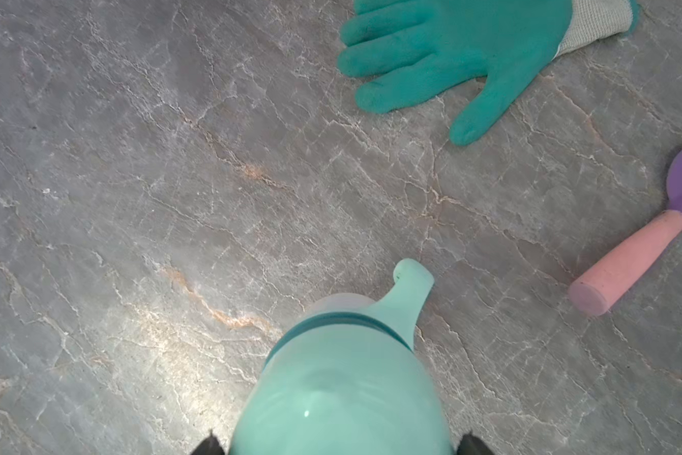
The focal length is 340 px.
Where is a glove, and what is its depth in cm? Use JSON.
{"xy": [489, 24], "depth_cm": 26.4}
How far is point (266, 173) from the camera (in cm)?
27.8
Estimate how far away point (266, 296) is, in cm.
27.3
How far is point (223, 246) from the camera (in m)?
0.276
